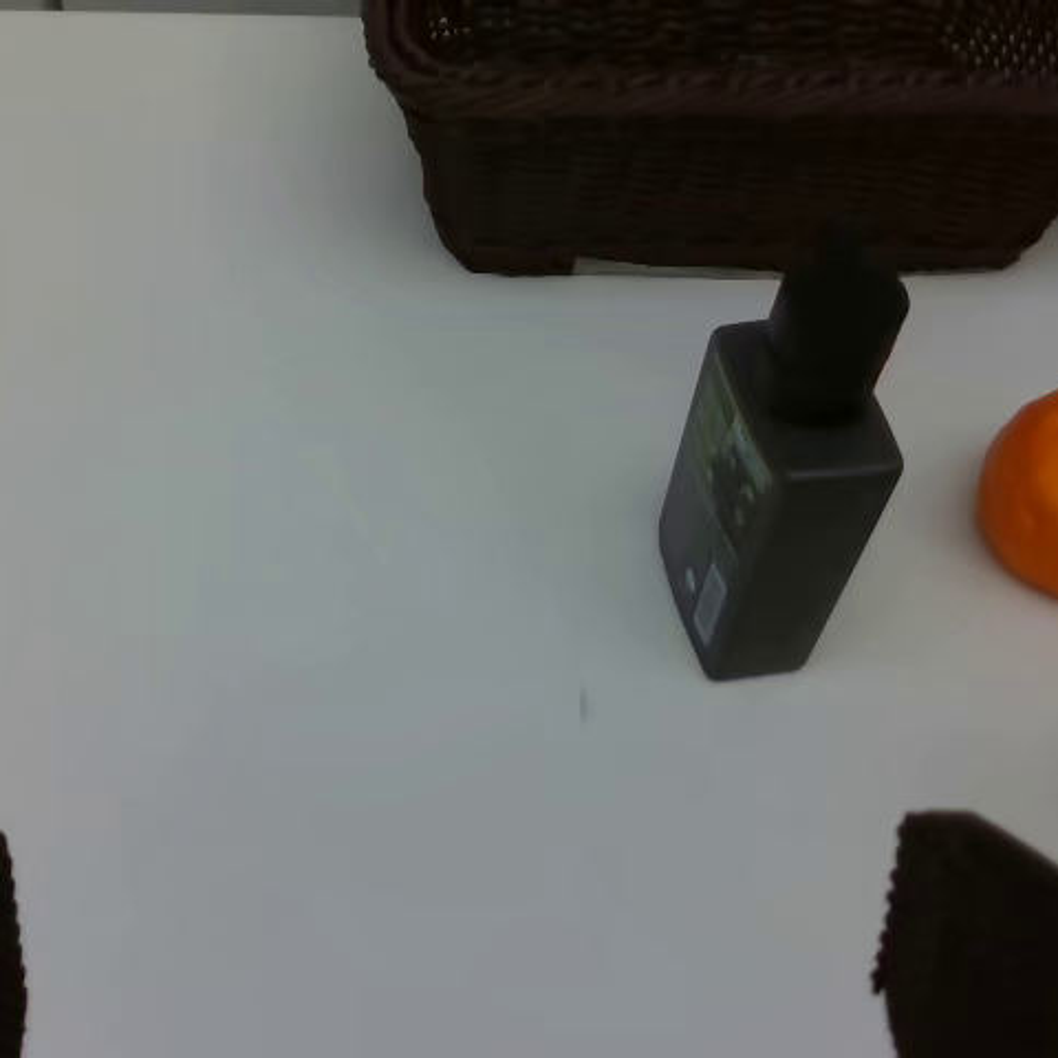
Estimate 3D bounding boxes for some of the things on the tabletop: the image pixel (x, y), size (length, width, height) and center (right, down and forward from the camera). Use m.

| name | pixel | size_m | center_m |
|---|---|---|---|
| black rectangular bottle | [787, 463] | [0.058, 0.035, 0.143] | [0.071, -0.014, 0.405] |

